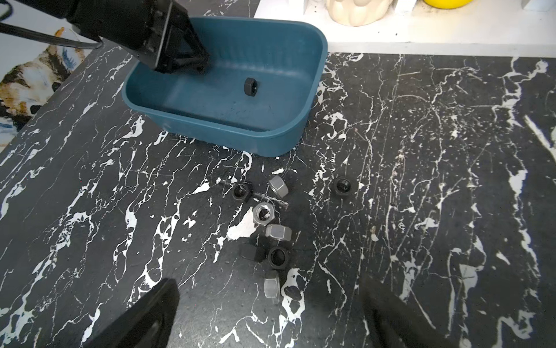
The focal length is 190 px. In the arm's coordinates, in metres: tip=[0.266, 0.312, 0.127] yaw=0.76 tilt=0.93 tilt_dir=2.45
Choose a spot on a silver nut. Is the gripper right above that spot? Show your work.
Silver nut: at (271, 287)
Where the gripper would land: (288, 282)
Offset right in the picture ≈ -0.014 m
Offset up in the picture ≈ -0.003 m
Picture right, in the arm's axes = (cos(yaw), sin(yaw)) = (cos(0.76), sin(0.76)) = (0.725, 0.689)
Picture up, in the arm's axes = (-sin(yaw), cos(yaw)) = (-0.689, 0.725)
Move = offset right × picture right + offset up × picture up = -0.014 × (0.725, 0.689) + (-0.003) × (-0.689, 0.725) = (-0.008, -0.012) m
New position = tip + move = (0.266, 0.312) + (-0.008, -0.012) = (0.258, 0.300) m
Length of the move = √((-0.008)² + (-0.012)²) = 0.014 m
Lined up (within 0.02 m)? 0.014 < 0.02, so yes
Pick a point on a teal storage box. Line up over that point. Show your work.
Teal storage box: at (228, 136)
Where the gripper would land: (288, 282)
Offset right in the picture ≈ -0.057 m
Offset up in the picture ≈ 0.132 m
Picture right, in the arm's axes = (cos(yaw), sin(yaw)) = (cos(0.76), sin(0.76)) = (0.725, 0.689)
Picture up, in the arm's axes = (-sin(yaw), cos(yaw)) = (-0.689, 0.725)
Move = offset right × picture right + offset up × picture up = -0.057 × (0.725, 0.689) + 0.132 × (-0.689, 0.725) = (-0.132, 0.056) m
New position = tip + move = (0.266, 0.312) + (-0.132, 0.056) = (0.134, 0.368) m
Length of the move = √((-0.132)² + 0.056²) = 0.143 m
Already lined up (within 0.02 m)? 0.143 ≥ 0.02, so no
